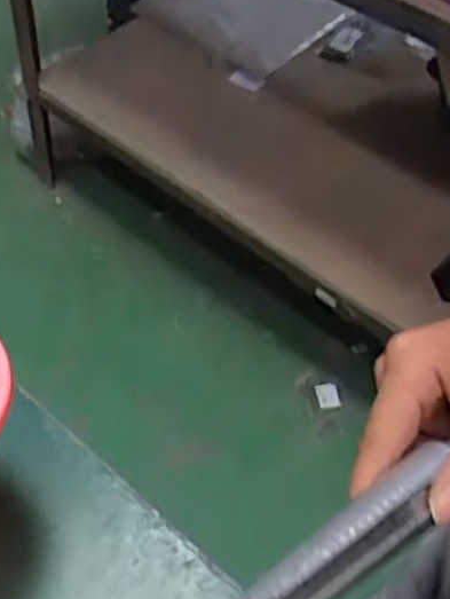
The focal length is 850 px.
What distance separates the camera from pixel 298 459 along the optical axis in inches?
47.04

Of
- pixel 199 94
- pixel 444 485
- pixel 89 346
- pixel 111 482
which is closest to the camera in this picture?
pixel 444 485

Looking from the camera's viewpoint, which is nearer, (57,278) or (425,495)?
(425,495)

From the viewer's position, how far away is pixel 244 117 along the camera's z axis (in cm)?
142.1

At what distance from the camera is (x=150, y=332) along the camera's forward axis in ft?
4.324

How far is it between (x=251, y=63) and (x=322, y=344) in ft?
1.607

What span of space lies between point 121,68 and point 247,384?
22.46 inches

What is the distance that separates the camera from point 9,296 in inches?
52.23

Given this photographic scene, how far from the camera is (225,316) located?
1348 mm

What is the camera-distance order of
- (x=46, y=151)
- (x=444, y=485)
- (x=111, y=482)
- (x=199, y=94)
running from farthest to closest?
(x=46, y=151) > (x=199, y=94) > (x=111, y=482) > (x=444, y=485)

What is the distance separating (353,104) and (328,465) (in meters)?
0.596

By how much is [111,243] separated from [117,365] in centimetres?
28.9

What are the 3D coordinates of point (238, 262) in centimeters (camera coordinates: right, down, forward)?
(2.0, -5.7, 137.4)

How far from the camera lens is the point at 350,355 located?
1.297 m

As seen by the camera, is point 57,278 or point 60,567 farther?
point 57,278

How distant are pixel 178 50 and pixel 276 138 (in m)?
0.231

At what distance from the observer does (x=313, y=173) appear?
1370mm

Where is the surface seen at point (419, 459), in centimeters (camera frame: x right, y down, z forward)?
(6.7, 5.7, 30.7)

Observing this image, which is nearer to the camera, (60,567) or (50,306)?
(60,567)

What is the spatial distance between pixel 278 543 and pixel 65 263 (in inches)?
22.55

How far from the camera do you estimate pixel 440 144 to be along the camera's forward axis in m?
1.389

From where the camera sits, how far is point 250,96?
1.439 metres

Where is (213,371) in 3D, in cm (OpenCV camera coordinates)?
(-1.8, 10.8, 126.8)
